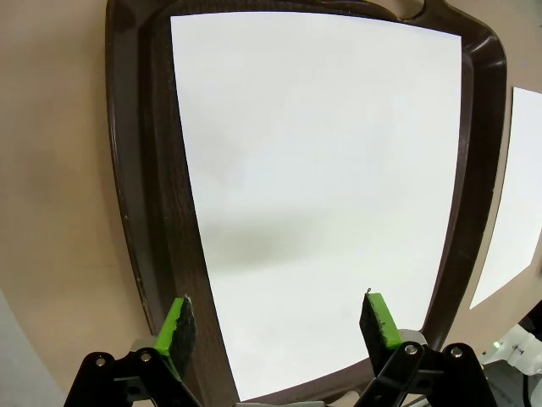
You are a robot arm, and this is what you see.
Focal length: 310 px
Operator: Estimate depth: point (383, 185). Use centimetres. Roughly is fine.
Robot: I'd estimate 21 cm.
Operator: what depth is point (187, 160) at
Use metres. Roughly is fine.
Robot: Around 0.16 m.
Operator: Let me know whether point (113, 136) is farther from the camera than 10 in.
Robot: No.
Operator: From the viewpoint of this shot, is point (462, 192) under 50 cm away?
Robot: Yes.
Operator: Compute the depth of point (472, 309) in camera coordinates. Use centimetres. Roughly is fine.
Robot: 36 cm, roughly.
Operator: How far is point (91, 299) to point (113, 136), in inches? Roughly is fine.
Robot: 4 in or so.
